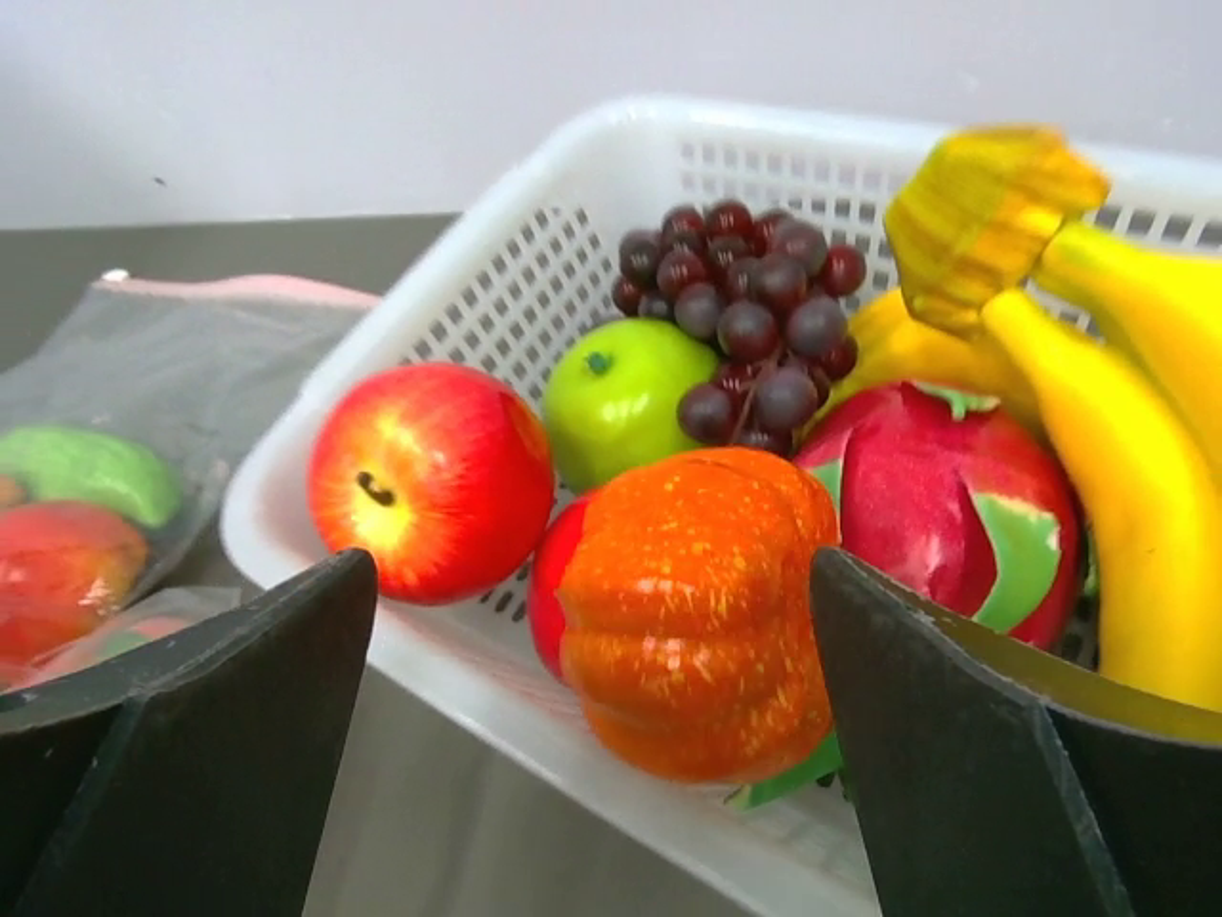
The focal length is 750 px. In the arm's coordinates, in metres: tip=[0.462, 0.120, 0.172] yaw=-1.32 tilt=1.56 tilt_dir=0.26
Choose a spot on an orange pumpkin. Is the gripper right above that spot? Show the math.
Orange pumpkin: pixel (690, 658)
Going straight down, the gripper lands at: (602, 590)
Gap right in the picture ≈ 0.017 m
Gap up in the picture ≈ -0.015 m
Picture right, in the arm's axes = (cos(yaw), sin(yaw)) = (cos(-1.32), sin(-1.32)) = (0.248, -0.969)
Picture up, in the arm's axes = (-sin(yaw), cos(yaw)) = (0.969, 0.248)
Move = gap right × picture right + gap up × picture up = 0.017 × (0.248, -0.969) + (-0.015) × (0.969, 0.248) = (-0.010, -0.020) m
Goal = tip + move = (0.462, 0.120) + (-0.010, -0.020) = (0.452, 0.100) m
Length of the move = √((-0.010)² + (-0.020)²) = 0.022 m
Lined up (within 0.02 m)? 0.022 ≥ 0.02, so no
